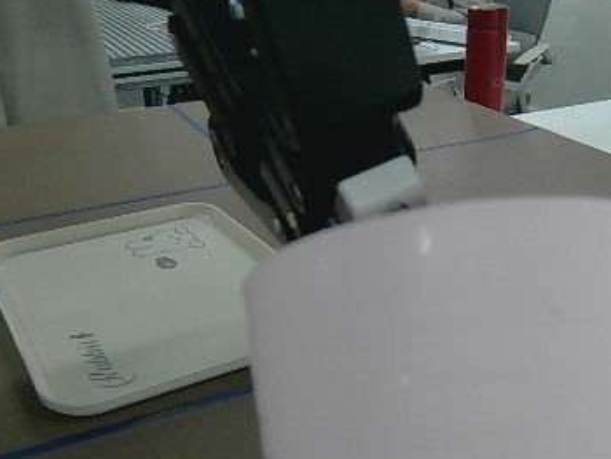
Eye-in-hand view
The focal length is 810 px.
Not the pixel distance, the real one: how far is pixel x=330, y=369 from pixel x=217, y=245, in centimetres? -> The distance is about 62.4 centimetres.
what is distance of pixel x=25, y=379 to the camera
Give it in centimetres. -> It's 56.5 centimetres away.
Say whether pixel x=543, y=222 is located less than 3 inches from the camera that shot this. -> no
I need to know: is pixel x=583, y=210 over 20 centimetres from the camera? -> no
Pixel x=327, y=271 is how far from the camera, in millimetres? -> 142 millimetres from the camera.
